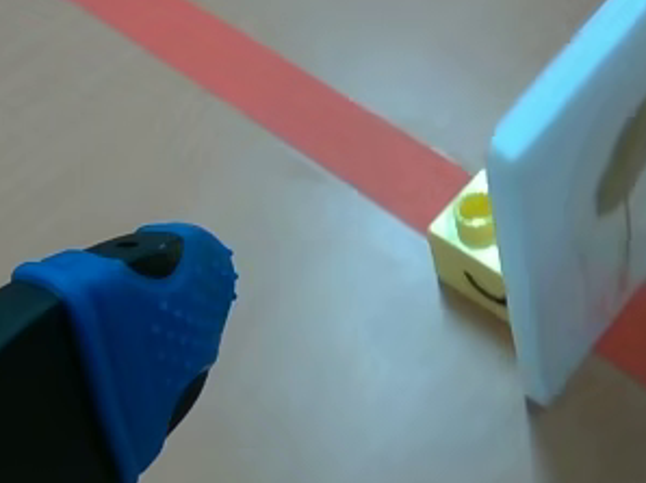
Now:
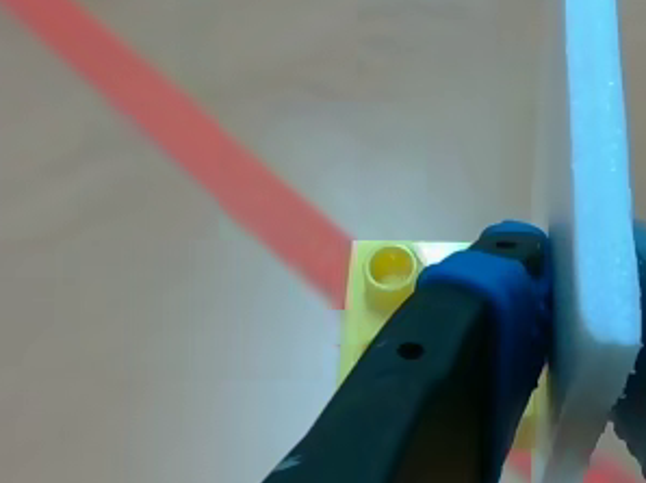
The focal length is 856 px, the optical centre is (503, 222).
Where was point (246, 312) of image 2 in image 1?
[79, 87]
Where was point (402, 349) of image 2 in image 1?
on the gripper
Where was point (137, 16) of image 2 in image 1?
out of view
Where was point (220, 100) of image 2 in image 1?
out of view
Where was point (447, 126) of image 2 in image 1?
out of view
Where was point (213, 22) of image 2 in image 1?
out of view
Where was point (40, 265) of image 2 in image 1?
out of view
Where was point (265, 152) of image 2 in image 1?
out of view
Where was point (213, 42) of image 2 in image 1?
out of view
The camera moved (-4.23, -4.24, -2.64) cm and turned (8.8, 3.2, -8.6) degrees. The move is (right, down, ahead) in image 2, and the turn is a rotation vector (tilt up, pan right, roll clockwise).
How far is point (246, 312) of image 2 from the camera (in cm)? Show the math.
In image 1: (79, 87)
Lens distortion: small
Corrected for the turn = (79, 87) rotated by (-8.8, -3.2, 8.6) degrees = (42, 151)
Shift in x = 42 - 246 = -204 px
Pixels from centre = 42 - 503 = -461 px
Depth = (focal length × move right - pixels from centre × move ahead) / shift = (856 × (-4.23) - (-461) × (-2.64)) / (-204) = (-3620.88 - 1217.04) / (-204) = -4837.92 / (-204) = 23.7 cm
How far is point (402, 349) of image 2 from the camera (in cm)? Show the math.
In image 1: it moves with the camera, so can't triangulate
Depth ≈ 9.2 cm
